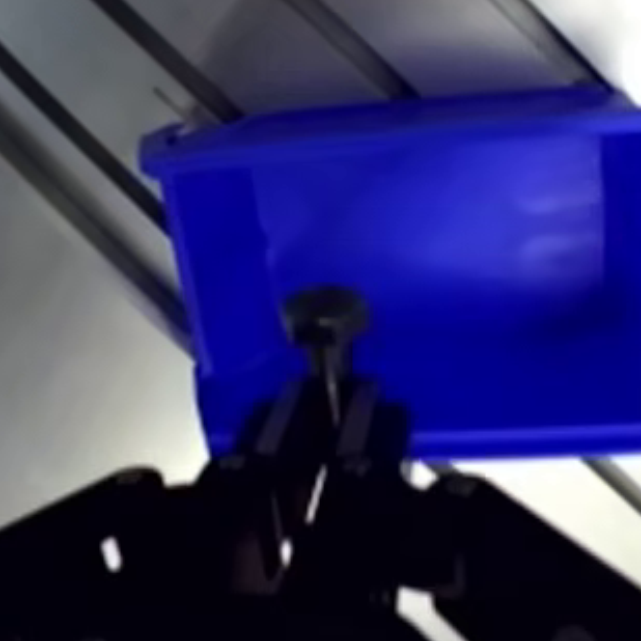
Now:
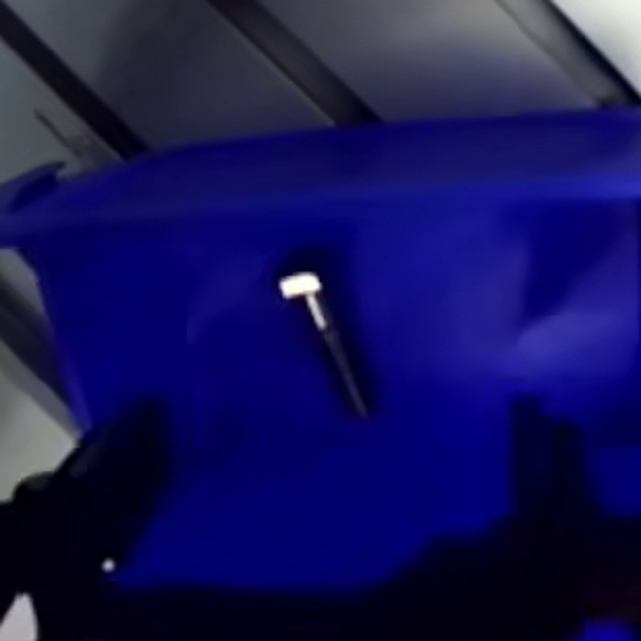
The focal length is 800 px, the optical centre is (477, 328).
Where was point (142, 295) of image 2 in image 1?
[239, 223]
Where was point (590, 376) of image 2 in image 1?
[570, 279]
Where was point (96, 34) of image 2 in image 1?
[205, 30]
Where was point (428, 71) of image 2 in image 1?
[454, 61]
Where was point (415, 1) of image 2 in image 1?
[445, 11]
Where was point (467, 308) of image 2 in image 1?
[481, 229]
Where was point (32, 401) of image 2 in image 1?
[136, 315]
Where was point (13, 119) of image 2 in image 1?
[133, 93]
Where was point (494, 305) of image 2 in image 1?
[501, 227]
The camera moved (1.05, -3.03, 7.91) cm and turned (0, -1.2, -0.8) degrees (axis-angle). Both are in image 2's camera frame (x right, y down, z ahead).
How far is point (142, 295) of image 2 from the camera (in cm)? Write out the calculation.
In image 1: (239, 223)
Lens distortion: too large to triangulate
Estimated depth: about 20.2 cm
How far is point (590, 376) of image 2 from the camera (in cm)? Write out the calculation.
In image 1: (570, 279)
Lens distortion: small
Without the rotation = (570, 279) rotated by (0, 1.2, 0.8) degrees = (588, 280)
Parallax in y = 280 - 376 = -96 px
Pixels from centre = 280 - 328 = -48 px
Depth = (focal length * move down - pixels from centre * move ahead) / parallax = (800 * (-3.03) - (-48) * 7.91) / (-96) = (-2424 - (-379.68)) / (-96) = -2044.32 / (-96) = 21.3 cm
